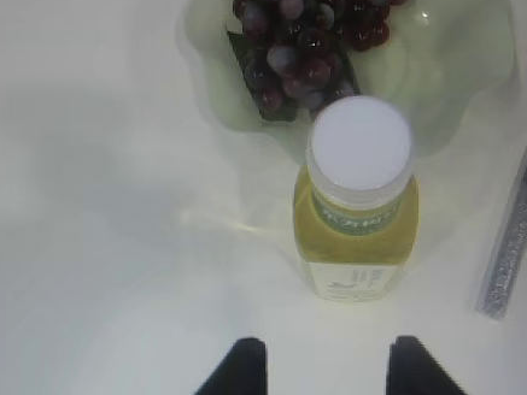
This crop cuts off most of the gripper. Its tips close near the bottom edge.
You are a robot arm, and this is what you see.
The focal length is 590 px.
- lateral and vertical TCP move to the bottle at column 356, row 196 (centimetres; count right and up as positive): +1.2, +0.3
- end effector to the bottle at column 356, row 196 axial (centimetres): 10.7
